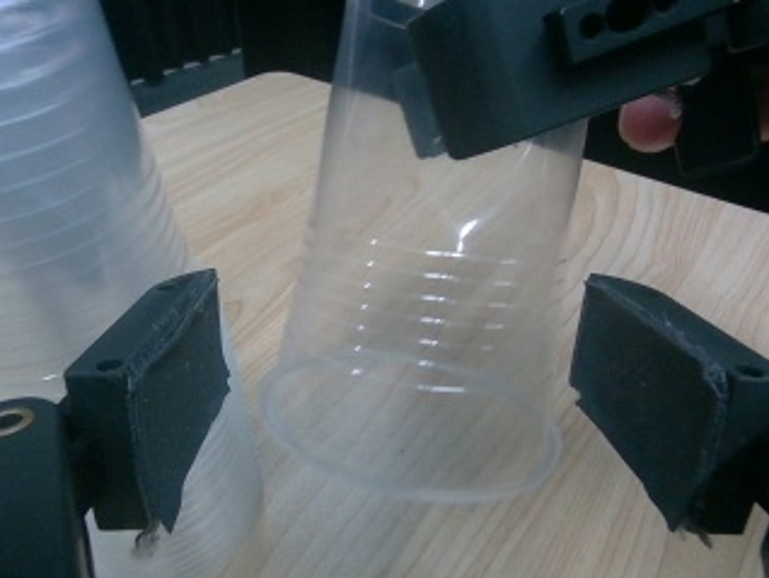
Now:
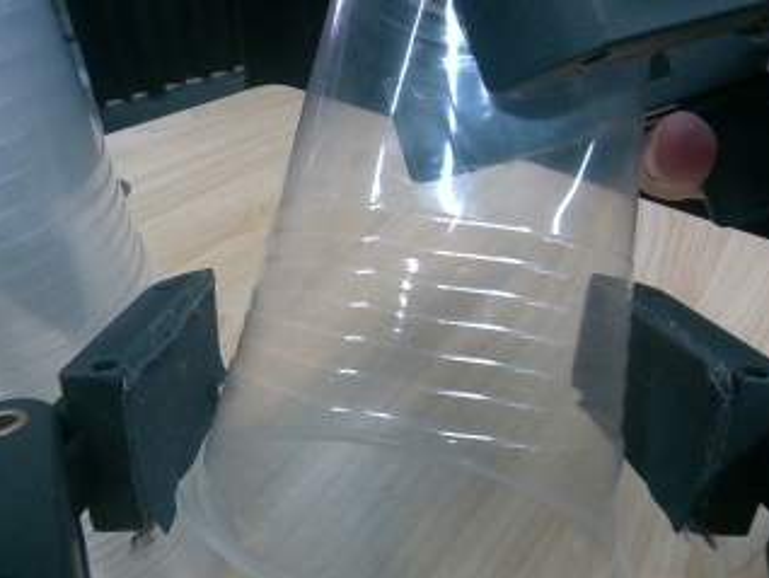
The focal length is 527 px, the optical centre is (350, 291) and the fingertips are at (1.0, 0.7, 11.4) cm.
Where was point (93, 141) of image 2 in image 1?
[138, 133]
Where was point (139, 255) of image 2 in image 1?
[177, 237]
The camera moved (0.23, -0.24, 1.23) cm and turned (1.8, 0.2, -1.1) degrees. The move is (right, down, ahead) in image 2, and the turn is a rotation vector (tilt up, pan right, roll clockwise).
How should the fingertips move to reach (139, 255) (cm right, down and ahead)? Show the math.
Same point in image 1: (177, 237)
Lens distortion: small
Without the rotation = (177, 237) rotated by (-1.8, -0.2, 1.1) degrees = (176, 250)
Parallax in x = 176 - 139 = 37 px
Pixels from centre = 176 - 350 = -174 px
Depth = (focal length × move right - pixels from centre × move ahead) / parallax = (527 × 0.23 - (-174) × 1.23) / 37 = (121.21 - (-214.02)) / 37 = 335.23 / 37 = 9.1 cm
Right of the camera = (x - centre x) × depth / focal length = (139 - 350) × 9.1 / 527 = -3.6 cm
Down from the camera = (y - centre y) × depth / focal length = (255 - 291) × 9.1 / 527 = -0.6 cm
Offset = (right, down, depth) - fingertips = (-3.6, -0.6, 9.1) - (1.0, 0.7, 11.4) = (-4.6, -1.3, -2.3) cm
Between the fingers? no
